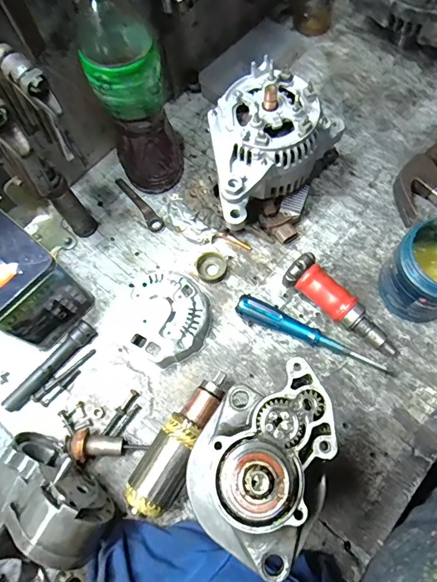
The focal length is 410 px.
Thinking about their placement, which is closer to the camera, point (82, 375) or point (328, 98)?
point (82, 375)

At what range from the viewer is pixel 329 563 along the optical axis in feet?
1.32

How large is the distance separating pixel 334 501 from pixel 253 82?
47.0cm

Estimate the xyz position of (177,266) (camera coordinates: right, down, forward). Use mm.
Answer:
(-53, -32, 543)

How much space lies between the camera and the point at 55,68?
0.47 m

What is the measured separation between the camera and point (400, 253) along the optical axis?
43.8 cm

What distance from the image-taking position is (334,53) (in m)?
0.66

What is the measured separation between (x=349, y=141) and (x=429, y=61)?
0.717ft

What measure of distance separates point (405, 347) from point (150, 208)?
373 mm

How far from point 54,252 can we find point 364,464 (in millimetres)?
462

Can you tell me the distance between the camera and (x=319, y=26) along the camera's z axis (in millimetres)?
675

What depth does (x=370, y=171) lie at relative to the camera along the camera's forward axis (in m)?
0.58

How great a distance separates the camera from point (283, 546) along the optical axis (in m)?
0.29

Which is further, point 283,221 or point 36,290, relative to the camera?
point 283,221

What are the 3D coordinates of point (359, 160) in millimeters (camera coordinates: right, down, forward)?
(203, -189, 586)

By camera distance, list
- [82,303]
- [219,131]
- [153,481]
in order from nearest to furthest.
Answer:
1. [153,481]
2. [219,131]
3. [82,303]

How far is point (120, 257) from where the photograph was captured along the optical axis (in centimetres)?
55.1

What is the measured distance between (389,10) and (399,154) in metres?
0.20

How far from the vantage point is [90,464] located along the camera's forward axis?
18.01 inches

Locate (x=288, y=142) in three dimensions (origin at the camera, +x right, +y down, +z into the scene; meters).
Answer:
(0.076, -0.162, 0.446)

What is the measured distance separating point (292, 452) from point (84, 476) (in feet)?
0.79

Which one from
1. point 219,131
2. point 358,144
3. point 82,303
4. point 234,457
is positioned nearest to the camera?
point 234,457

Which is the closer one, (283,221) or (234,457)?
(234,457)
